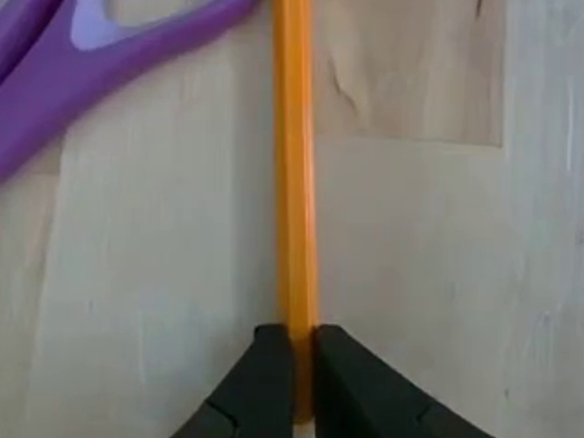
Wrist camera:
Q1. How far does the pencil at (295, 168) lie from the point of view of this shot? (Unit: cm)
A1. approx. 9.7 cm

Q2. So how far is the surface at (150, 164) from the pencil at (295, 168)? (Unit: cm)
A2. approx. 2.4 cm

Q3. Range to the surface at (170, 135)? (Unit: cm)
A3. approx. 9.9 cm

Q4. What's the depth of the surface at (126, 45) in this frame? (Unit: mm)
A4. approx. 97 mm

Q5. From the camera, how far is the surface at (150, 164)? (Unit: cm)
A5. approx. 9.8 cm

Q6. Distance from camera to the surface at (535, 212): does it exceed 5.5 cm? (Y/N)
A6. Y

